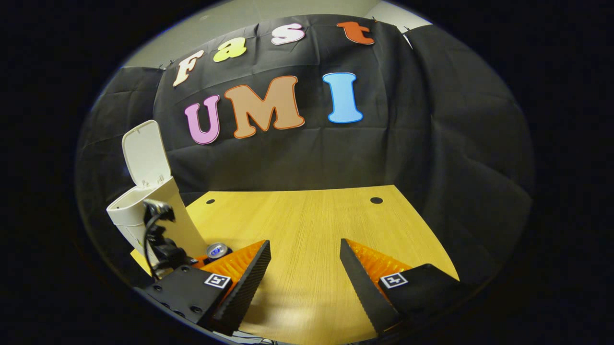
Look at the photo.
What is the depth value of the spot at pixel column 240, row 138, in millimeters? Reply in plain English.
Along the camera's viewing axis, the spot at pixel column 240, row 138 is 708 mm out.
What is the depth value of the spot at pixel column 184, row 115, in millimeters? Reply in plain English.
Along the camera's viewing axis, the spot at pixel column 184, row 115 is 641 mm out.
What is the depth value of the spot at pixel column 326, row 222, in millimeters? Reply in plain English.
Along the camera's viewing axis, the spot at pixel column 326, row 222 is 508 mm out.
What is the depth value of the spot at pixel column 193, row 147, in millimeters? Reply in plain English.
Along the camera's viewing axis, the spot at pixel column 193, row 147 is 745 mm out.
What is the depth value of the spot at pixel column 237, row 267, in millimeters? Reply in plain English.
Along the camera's viewing axis, the spot at pixel column 237, row 267 is 93 mm out.
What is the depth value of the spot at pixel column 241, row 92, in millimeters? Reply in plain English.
Along the camera's viewing axis, the spot at pixel column 241, row 92 is 598 mm out.
